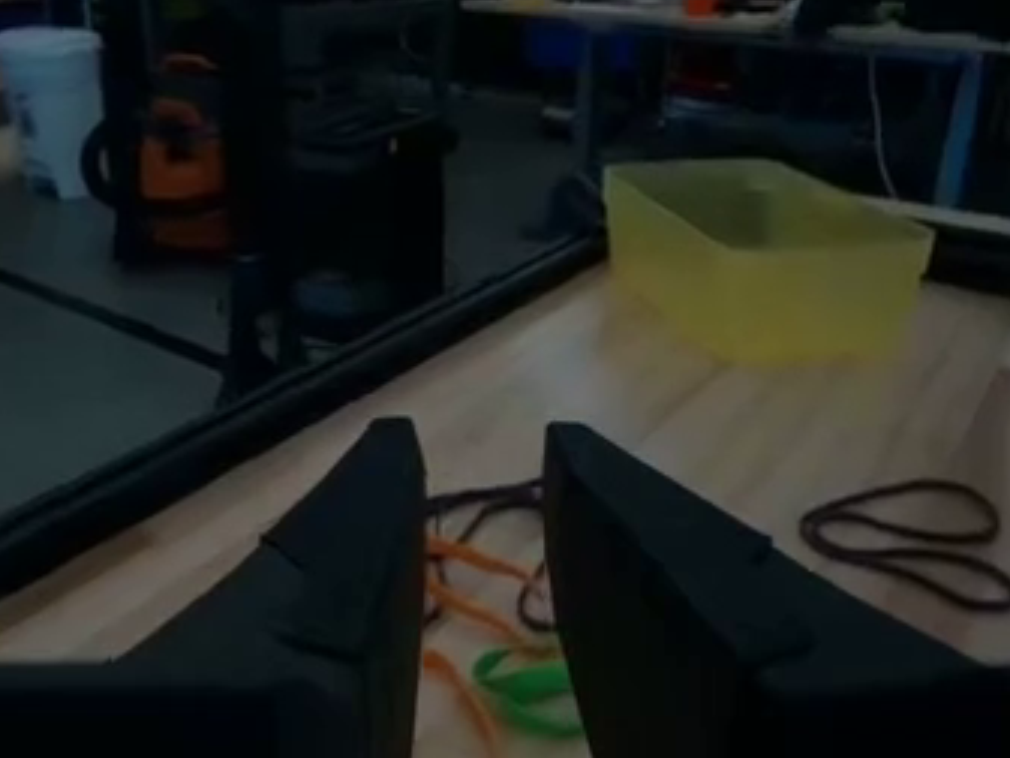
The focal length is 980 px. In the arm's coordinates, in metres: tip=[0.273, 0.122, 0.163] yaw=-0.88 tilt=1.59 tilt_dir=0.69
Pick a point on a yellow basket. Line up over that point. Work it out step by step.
Yellow basket: pixel (777, 266)
Going straight down, the gripper lands: below the image
Error right in the image: about 0.188 m
Error up in the image: about 0.394 m
Image right, in the arm's axes = (cos(yaw), sin(yaw)) = (cos(-0.88), sin(-0.88)) = (0.637, -0.771)
Image up, in the arm's axes = (-sin(yaw), cos(yaw)) = (0.771, 0.637)
Move = error right * image right + error up * image up = 0.188 * (0.637, -0.771) + 0.394 * (0.771, 0.637) = (0.424, 0.106) m
Goal = tip + move = (0.273, 0.122) + (0.424, 0.106) = (0.697, 0.228) m
Distance to move = sqrt(0.424^2 + 0.106^2) = 0.437 m
Lined up before moving (within 0.02 m)? 0.437 >= 0.02, so no
